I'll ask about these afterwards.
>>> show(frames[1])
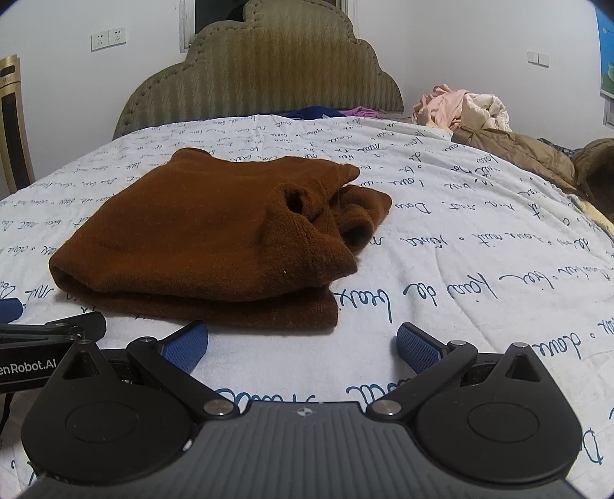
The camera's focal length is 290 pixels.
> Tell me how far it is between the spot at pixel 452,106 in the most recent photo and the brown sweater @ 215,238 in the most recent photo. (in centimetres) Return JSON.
{"estimate_cm": 113.8}
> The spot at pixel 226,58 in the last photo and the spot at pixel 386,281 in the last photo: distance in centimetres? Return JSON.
{"estimate_cm": 145.3}
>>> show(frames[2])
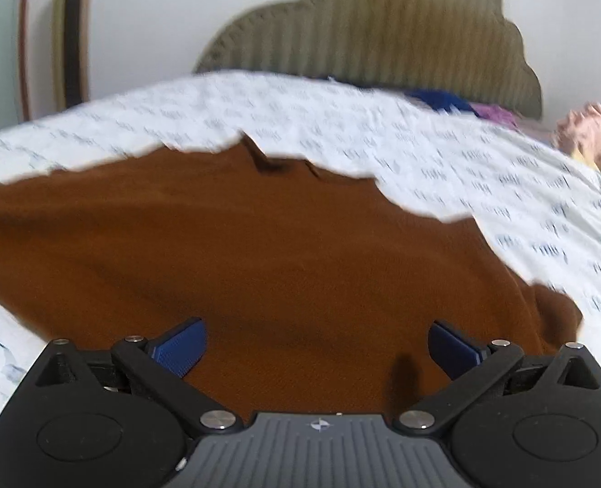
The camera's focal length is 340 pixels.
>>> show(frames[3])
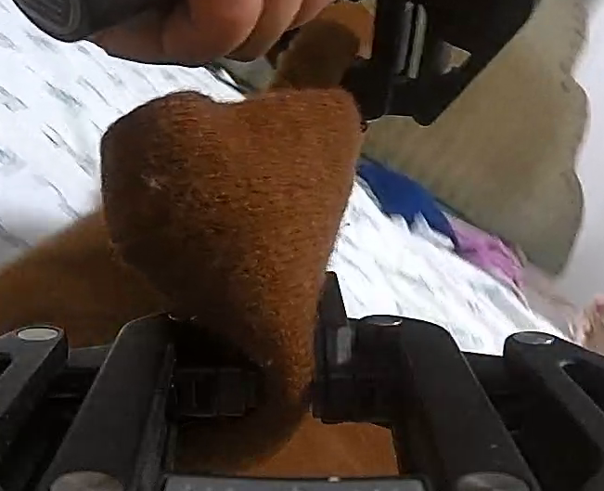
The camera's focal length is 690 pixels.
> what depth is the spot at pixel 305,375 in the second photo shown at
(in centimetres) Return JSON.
{"estimate_cm": 15.0}
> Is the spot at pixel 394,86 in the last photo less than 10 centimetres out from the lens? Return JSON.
{"estimate": false}
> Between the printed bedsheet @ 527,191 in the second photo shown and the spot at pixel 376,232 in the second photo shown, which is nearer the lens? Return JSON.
{"estimate": "spot at pixel 376,232 in the second photo shown"}
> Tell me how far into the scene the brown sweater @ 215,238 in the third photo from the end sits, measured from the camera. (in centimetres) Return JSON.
{"estimate_cm": 17.6}
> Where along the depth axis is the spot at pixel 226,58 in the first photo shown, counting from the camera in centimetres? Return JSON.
{"estimate_cm": 113.7}
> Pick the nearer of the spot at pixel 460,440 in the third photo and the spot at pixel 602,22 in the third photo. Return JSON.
{"estimate": "spot at pixel 460,440 in the third photo"}
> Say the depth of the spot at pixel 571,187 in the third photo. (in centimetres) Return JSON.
{"estimate_cm": 224.7}
